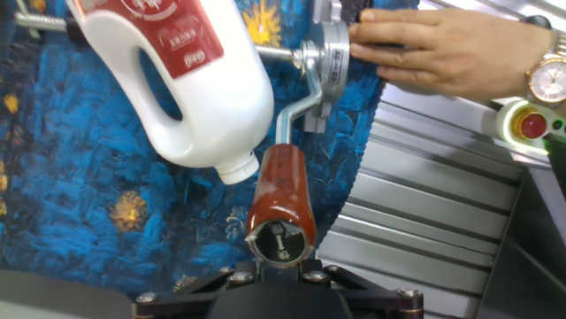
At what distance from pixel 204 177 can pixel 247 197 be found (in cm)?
5.4

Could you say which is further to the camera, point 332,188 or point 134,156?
point 332,188

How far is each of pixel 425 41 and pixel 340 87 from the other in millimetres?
96

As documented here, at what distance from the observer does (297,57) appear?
37.2 centimetres

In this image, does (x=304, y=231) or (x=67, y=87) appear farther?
(x=67, y=87)

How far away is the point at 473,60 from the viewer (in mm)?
370

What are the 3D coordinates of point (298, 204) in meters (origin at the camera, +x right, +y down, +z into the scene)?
(0.007, 0.028, 0.230)

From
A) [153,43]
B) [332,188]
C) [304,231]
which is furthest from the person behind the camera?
[332,188]

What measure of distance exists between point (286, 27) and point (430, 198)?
0.27 metres

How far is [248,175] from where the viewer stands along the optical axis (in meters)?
0.38

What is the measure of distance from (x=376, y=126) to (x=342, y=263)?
178 mm

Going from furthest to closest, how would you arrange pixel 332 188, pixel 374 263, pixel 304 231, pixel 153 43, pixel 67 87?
pixel 374 263, pixel 332 188, pixel 67 87, pixel 153 43, pixel 304 231

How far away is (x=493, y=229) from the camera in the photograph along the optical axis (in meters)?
0.52

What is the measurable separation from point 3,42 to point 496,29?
46.9cm

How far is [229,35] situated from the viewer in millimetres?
316

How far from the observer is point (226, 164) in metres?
0.37

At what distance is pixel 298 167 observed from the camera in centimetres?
25.6

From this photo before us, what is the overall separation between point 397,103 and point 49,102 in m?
0.37

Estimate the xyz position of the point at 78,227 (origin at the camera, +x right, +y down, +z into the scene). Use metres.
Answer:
(-0.232, 0.080, 0.450)

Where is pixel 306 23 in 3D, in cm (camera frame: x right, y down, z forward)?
(2.2, -13.8, 41.9)

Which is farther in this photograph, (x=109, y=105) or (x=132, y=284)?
(x=132, y=284)

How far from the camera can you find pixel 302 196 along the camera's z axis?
9.40 inches

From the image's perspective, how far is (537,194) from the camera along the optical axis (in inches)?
19.74
